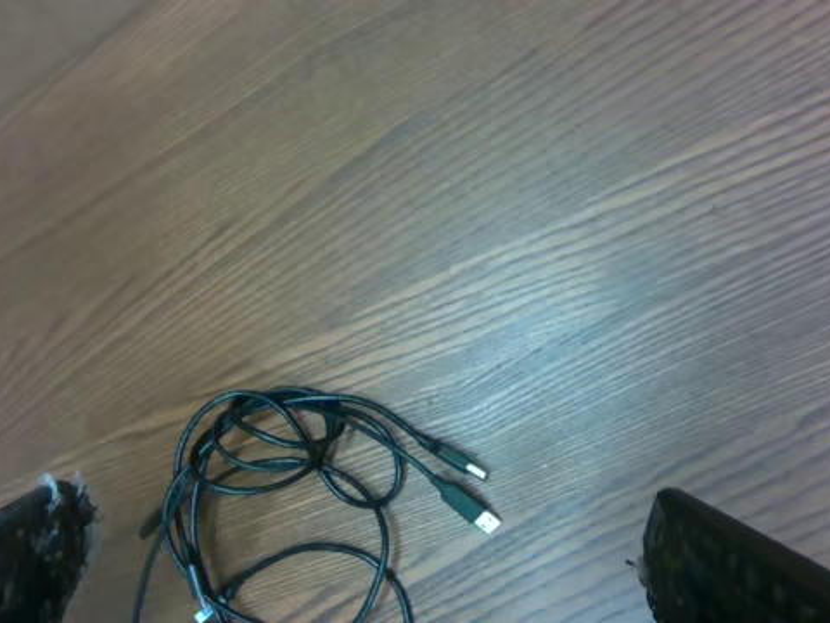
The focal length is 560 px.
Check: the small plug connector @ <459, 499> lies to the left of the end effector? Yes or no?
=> no
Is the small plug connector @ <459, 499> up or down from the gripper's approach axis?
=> down
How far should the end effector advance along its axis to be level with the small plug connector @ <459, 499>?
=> 0.199 m
